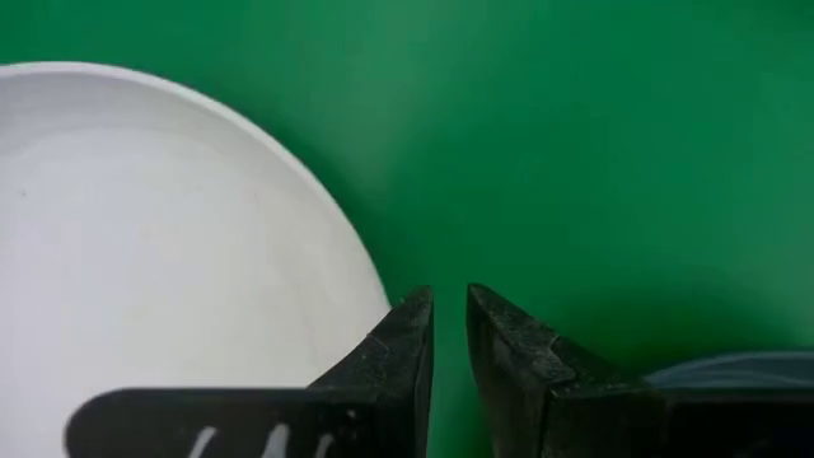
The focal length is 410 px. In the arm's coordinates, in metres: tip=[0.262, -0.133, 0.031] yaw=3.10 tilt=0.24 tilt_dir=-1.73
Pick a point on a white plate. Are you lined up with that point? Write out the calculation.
White plate: pixel (191, 280)
Where the gripper would land: (434, 270)
Gap right in the picture ≈ -0.091 m
Gap up in the picture ≈ -0.003 m
Picture right, in the arm's axes = (cos(yaw), sin(yaw)) = (cos(3.10), sin(3.10)) = (-0.999, 0.042)
Picture up, in the arm's axes = (-sin(yaw), cos(yaw)) = (-0.042, -0.999)
Move = gap right × picture right + gap up × picture up = -0.091 × (-0.999, 0.042) + (-0.003) × (-0.042, -0.999) = (0.091, -0.001) m
Target = tip + move = (0.262, -0.133) + (0.091, -0.001) = (0.353, -0.134) m
Length of the move = √(0.091² + (-0.001)²) = 0.091 m
Lined up (within 0.02 m)? 0.091 ≥ 0.02, so no
